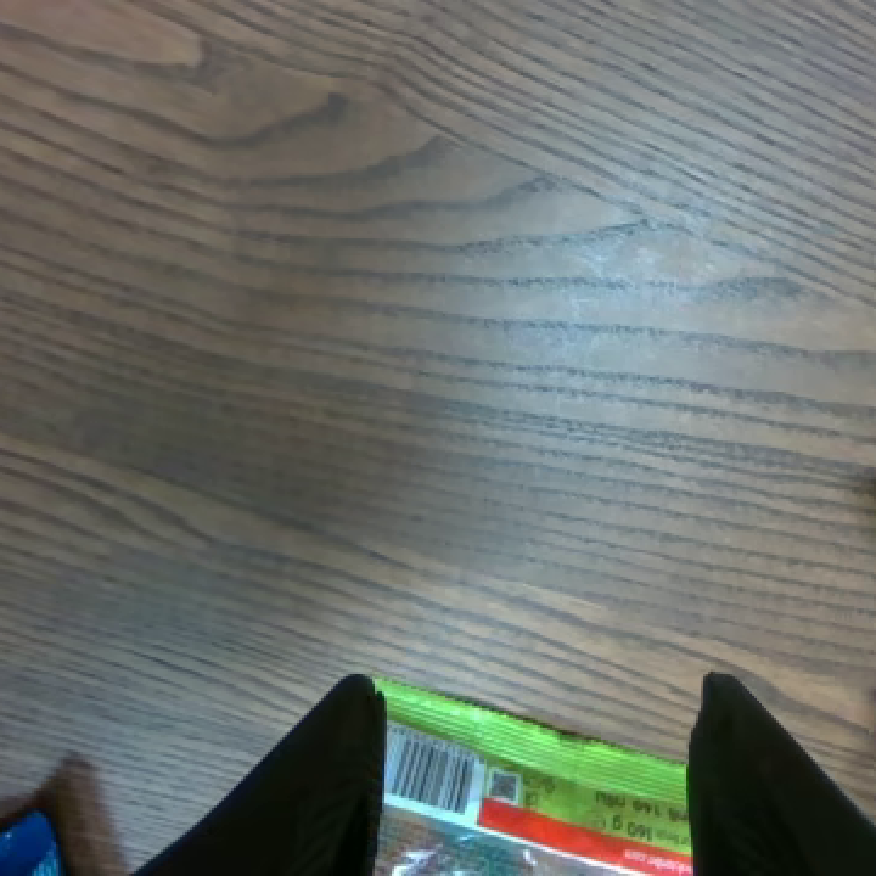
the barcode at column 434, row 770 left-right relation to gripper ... left
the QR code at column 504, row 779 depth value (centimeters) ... 25
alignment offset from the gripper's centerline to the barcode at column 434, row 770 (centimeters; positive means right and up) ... -3, -12
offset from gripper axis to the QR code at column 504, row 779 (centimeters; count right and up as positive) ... -1, -13
